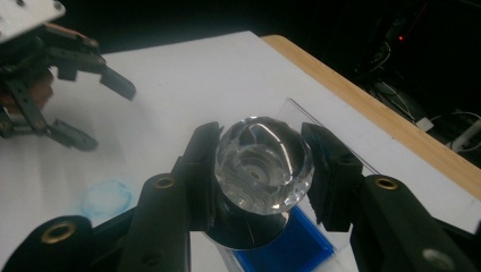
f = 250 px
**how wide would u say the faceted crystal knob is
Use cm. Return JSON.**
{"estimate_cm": 3.5}

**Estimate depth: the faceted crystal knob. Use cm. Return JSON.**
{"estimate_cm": 9.0}

